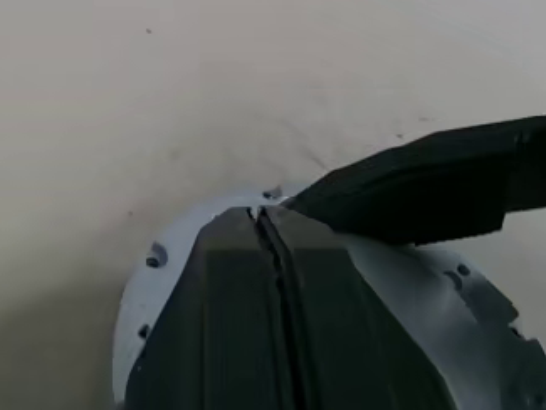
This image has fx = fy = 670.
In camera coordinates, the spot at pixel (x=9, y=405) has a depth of 13.4 centimeters.
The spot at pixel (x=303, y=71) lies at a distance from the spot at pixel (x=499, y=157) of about 12.5 centimeters.
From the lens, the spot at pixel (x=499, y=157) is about 14.2 centimeters away.
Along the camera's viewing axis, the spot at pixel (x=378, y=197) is 14.4 centimeters out.
